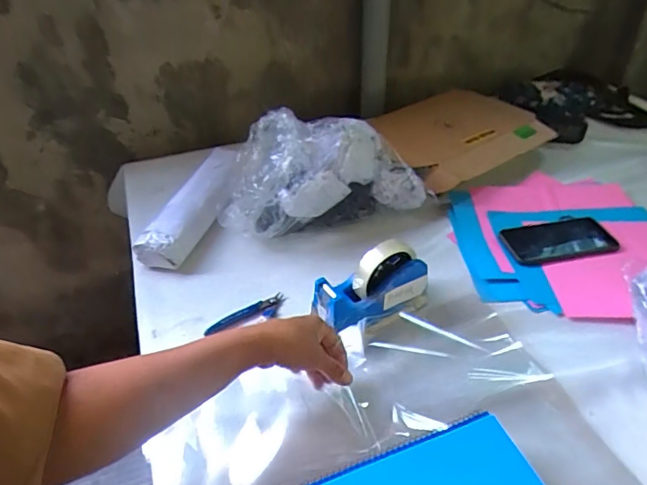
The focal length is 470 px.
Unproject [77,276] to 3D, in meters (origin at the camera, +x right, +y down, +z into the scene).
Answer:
(-0.623, 0.086, 1.185)

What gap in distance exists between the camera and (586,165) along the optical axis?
93.2cm

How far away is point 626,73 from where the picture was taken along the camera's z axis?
1.34m

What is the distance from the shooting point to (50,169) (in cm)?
100.5

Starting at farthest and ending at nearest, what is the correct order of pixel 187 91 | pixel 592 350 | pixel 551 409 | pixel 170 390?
pixel 187 91
pixel 592 350
pixel 551 409
pixel 170 390

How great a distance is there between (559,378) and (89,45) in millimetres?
982

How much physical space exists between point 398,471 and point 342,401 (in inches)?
4.48

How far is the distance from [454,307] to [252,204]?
323mm

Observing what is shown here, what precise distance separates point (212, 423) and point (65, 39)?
0.77 meters

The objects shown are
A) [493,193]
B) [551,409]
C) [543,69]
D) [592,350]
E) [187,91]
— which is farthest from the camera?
[543,69]

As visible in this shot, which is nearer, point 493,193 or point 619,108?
point 493,193

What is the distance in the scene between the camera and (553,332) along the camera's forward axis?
618 millimetres

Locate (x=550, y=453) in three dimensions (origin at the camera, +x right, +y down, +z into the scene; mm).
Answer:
(247, 229, 507)

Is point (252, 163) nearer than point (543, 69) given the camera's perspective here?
Yes

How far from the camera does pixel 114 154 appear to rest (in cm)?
104.3

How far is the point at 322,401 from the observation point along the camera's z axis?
527 millimetres

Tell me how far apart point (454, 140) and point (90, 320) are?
100.6 centimetres

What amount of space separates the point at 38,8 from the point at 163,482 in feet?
2.65

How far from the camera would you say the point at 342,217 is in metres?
0.77

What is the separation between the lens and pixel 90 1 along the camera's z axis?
850 millimetres

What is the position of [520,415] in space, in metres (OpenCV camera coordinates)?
(0.223, 0.196, 0.530)

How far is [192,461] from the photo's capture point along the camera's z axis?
0.48 meters

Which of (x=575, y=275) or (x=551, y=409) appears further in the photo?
(x=575, y=275)
